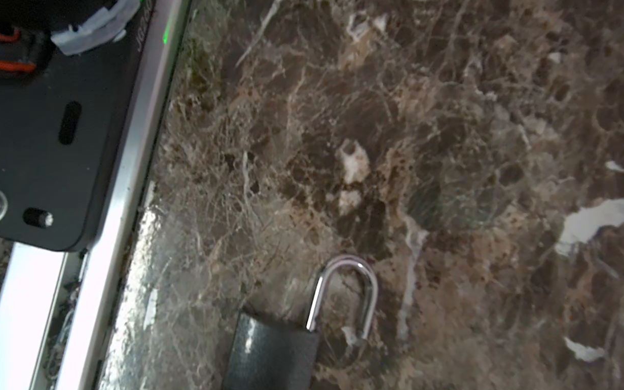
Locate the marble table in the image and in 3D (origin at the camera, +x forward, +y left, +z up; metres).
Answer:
[508, 143], at (0.160, -0.079, 0.018)

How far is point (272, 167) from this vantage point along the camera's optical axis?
0.140 m

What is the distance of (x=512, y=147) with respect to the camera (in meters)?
0.160

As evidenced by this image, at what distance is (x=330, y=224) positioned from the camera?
141 millimetres

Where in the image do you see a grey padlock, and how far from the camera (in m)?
[273, 363], 0.115 m

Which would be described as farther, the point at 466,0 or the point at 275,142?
the point at 466,0

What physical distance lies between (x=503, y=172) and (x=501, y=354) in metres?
0.069

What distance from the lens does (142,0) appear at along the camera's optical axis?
0.132 metres

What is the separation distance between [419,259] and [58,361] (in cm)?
14.8

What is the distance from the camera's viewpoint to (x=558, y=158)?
163mm

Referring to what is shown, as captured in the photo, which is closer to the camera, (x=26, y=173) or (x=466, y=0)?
(x=26, y=173)

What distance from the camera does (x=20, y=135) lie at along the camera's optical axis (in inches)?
4.44

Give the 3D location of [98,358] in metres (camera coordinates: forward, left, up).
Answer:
(0.114, 0.083, -0.059)

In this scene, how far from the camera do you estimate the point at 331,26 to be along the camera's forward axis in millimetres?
154

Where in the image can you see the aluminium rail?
(64, 301)

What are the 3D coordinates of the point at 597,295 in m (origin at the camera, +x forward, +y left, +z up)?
(0.157, -0.114, -0.039)

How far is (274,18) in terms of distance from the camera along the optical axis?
0.494 feet

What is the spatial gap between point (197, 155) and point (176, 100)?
0.076ft

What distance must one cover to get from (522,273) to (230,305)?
11.9 centimetres

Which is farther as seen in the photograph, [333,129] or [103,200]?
[333,129]
